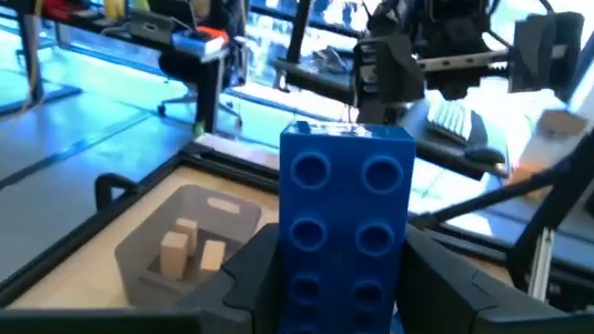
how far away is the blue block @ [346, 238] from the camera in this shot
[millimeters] 88 mm
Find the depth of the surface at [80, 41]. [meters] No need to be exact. 4.17 m
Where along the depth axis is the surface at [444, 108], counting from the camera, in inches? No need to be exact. 51 in
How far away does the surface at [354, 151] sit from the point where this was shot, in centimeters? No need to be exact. 8 cm
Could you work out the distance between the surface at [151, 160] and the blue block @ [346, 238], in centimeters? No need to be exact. 272 cm
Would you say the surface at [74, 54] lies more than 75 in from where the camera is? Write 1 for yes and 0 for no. 1
